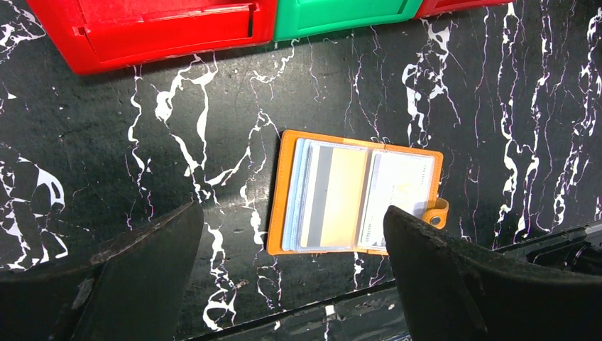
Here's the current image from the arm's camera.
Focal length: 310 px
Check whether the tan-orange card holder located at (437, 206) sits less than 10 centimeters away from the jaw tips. No.
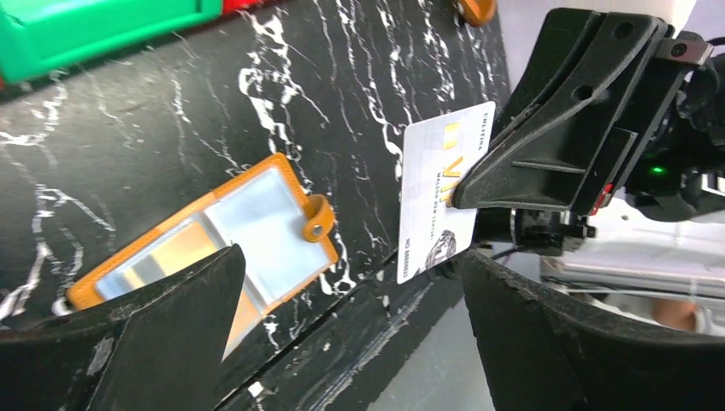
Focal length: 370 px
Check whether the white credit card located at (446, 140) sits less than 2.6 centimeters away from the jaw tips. No.
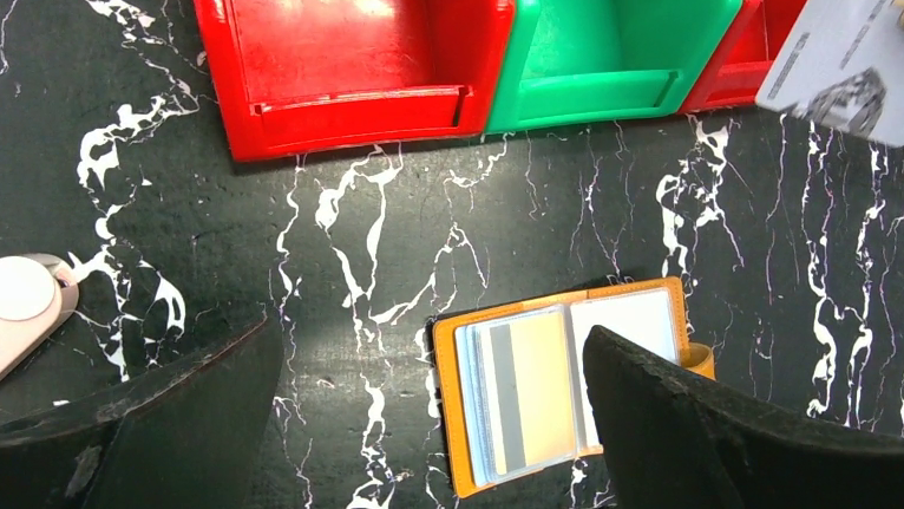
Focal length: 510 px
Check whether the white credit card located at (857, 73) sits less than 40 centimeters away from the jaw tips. Yes.
